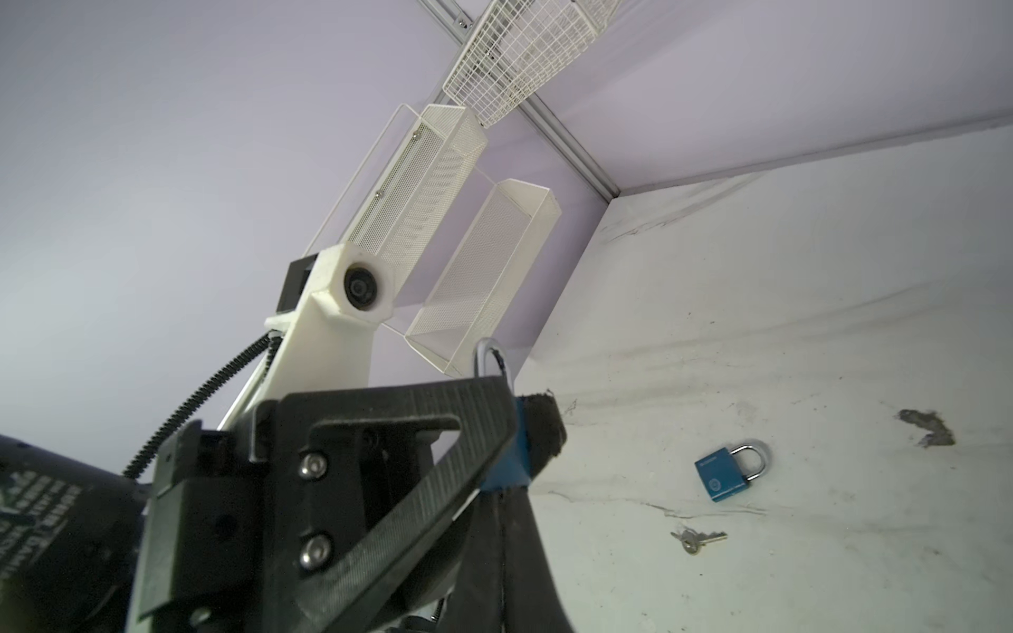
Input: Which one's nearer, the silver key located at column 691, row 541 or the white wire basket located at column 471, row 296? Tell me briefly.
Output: The silver key, it seems.
